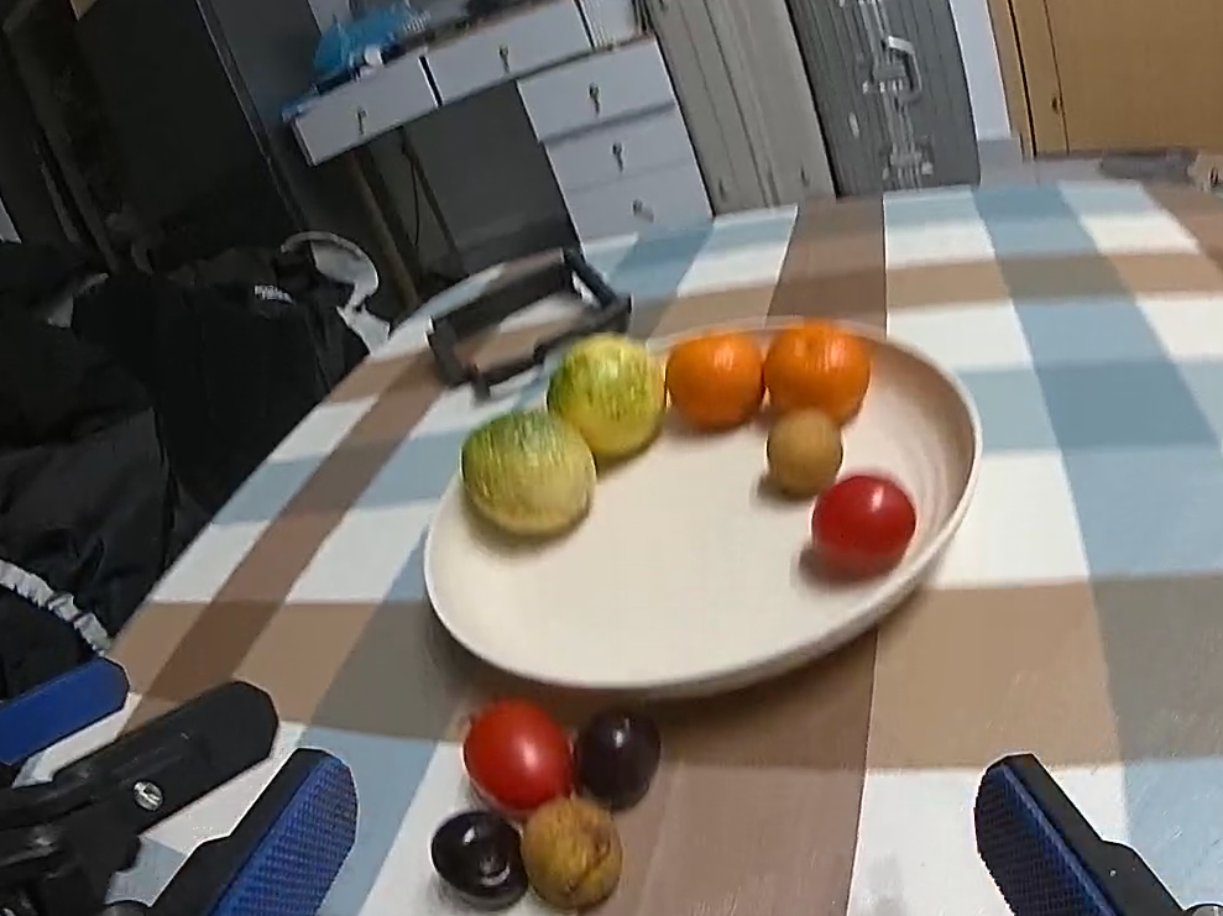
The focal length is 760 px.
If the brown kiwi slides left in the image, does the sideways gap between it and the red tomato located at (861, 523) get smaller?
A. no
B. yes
A. no
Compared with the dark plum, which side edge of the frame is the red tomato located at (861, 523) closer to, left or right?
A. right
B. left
A. right
